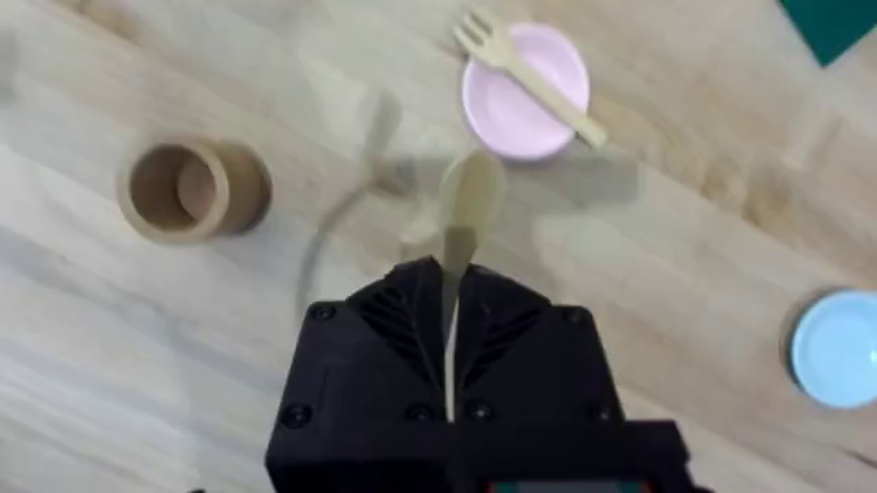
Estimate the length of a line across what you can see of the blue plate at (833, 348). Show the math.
Physical size ~ 8.1 cm
Edges: (830, 289), (830, 407)
Apparent size = 407 - 289 = 118 px
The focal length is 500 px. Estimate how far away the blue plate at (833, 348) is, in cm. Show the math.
Distance from the camera = focal length * physical size / apparent size = 500 * 8.1 / 118 = 34.3 cm
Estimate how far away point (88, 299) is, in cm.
32.0
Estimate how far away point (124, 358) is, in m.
0.325
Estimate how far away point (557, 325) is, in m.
0.150
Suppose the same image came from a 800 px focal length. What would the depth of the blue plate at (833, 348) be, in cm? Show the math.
Distance from the camera = focal length * physical size / apparent size = 800 * 8.1 / 118 = 54.9 cm
